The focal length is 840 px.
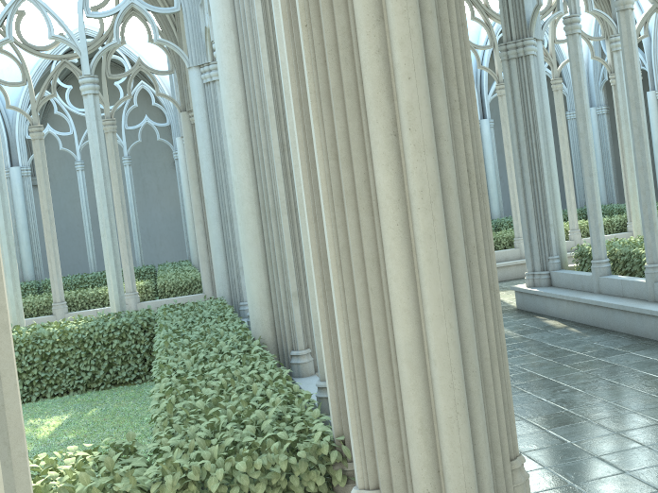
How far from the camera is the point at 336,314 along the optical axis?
134 inches

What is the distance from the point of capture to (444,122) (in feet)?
10.6

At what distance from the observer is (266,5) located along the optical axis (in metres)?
6.89

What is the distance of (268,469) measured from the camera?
163 inches

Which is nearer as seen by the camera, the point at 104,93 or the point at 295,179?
the point at 295,179

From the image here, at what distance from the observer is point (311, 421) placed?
4.22 meters

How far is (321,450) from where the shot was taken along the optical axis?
3.76 meters

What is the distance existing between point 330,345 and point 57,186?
2570 cm

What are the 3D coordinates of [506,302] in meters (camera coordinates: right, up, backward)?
(2.95, -0.94, -13.82)

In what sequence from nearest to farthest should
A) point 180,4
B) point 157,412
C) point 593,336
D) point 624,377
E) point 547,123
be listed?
point 157,412, point 624,377, point 593,336, point 180,4, point 547,123

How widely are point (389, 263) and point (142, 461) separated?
163 centimetres

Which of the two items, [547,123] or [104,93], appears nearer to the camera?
[547,123]

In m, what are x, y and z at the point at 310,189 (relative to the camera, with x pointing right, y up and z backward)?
(-0.08, 0.26, -3.74)

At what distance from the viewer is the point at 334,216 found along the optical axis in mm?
3344

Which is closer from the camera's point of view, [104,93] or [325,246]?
[325,246]

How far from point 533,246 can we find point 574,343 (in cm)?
300

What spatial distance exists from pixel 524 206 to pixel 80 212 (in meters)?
19.0

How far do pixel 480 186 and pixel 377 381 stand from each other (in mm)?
903

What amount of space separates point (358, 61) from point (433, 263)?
2.73 ft

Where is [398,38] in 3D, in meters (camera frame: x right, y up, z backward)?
(0.26, 0.78, -3.11)

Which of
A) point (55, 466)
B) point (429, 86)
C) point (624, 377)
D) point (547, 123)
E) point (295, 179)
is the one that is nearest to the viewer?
point (429, 86)

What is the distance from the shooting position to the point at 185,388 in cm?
555

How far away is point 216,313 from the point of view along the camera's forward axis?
9868 mm
